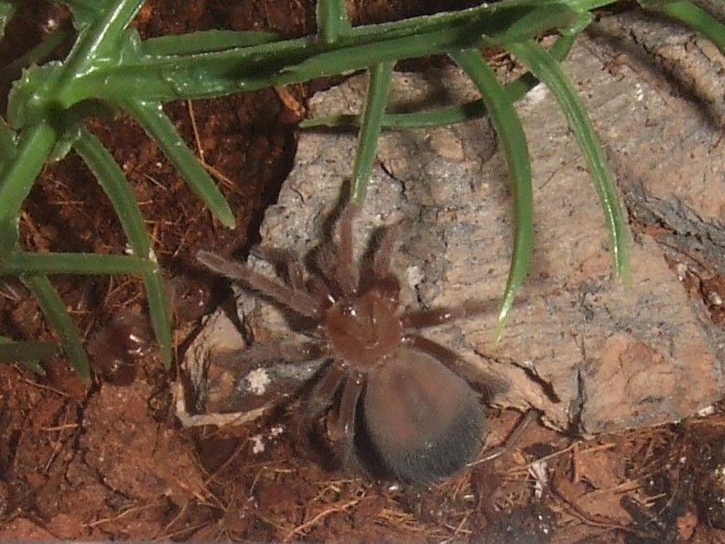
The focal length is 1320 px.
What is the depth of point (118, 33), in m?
0.12
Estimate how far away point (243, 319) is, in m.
0.17
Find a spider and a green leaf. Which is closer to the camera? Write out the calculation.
Spider: pixel (373, 358), depth ≈ 17.9 cm
Green leaf: pixel (516, 170), depth ≈ 11.3 cm
Depths: 11.3 < 17.9
Closer: green leaf
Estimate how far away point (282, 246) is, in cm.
16.3
